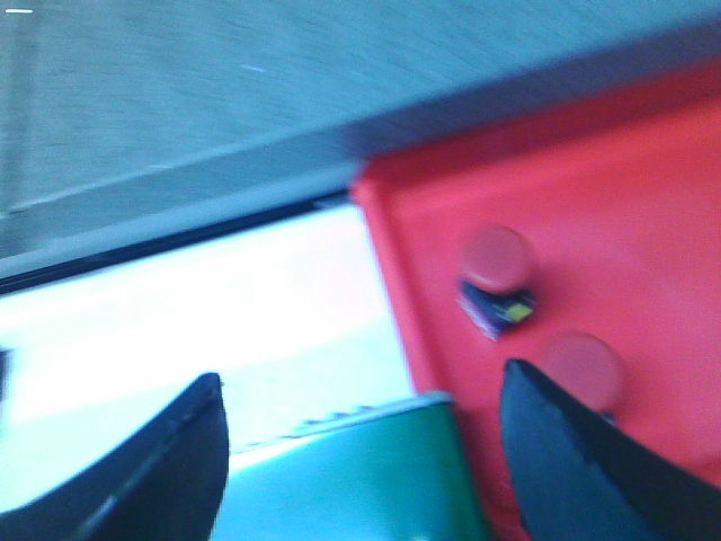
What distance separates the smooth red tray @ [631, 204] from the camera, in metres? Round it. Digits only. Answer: 0.37
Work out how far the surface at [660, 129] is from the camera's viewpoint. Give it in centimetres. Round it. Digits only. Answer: 39
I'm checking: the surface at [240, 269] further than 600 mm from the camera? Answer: No.
